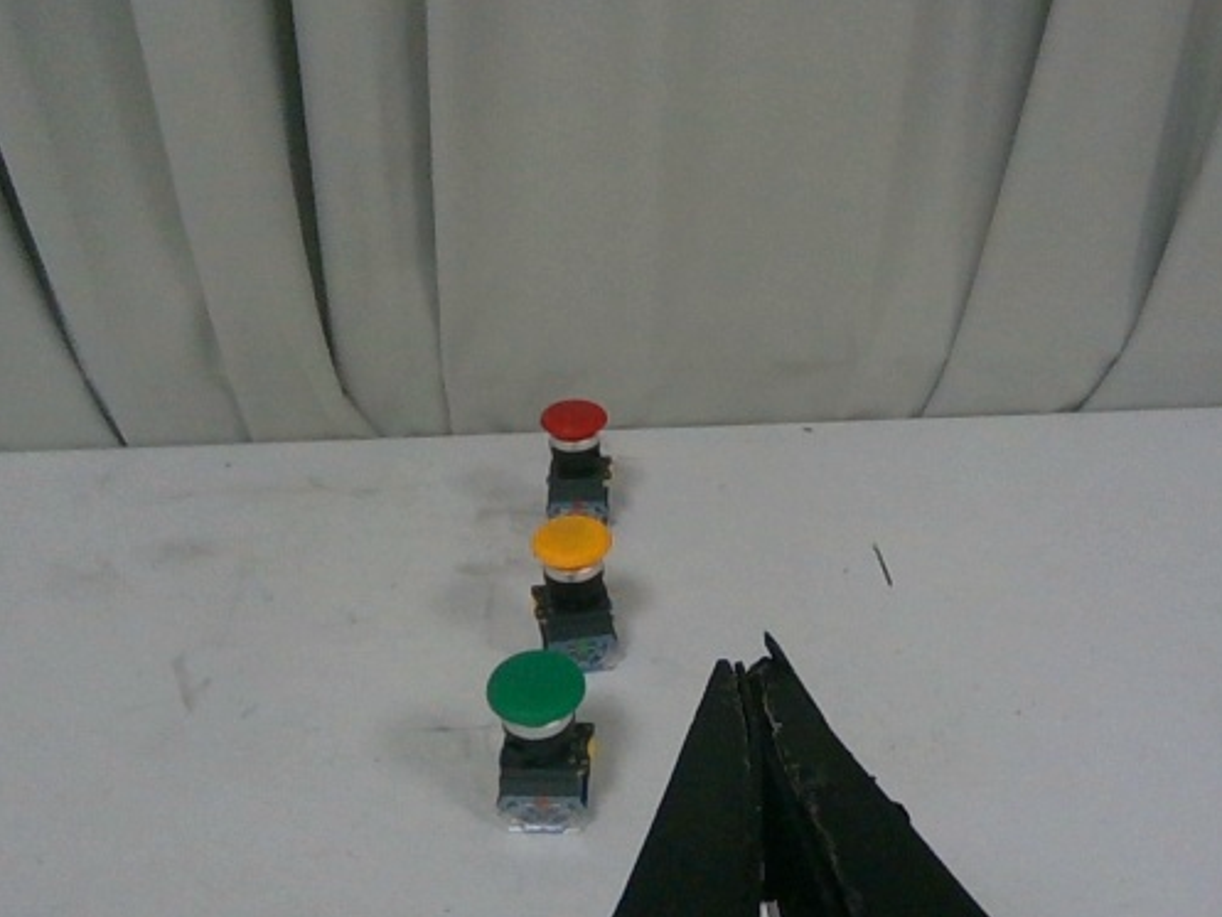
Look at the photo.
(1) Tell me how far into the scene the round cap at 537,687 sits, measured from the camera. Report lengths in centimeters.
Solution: 38 centimeters
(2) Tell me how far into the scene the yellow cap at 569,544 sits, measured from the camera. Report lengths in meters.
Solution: 0.45 meters
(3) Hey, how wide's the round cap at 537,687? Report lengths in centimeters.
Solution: 4 centimeters
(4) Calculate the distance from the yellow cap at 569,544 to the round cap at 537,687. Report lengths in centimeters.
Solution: 9 centimeters
